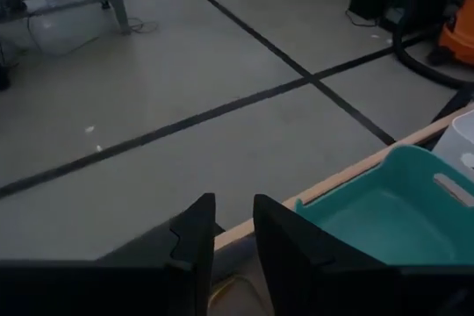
**Question:** Tell me the along-axis distance from the gripper's tips to the white bin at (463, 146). (Unit: centimeters) Roughly is fine. Spell it out.
**Answer:** Twenty-four centimetres.

**Question:** Relative to the TCP, is the white bin off to the right?
**Answer:** Yes.

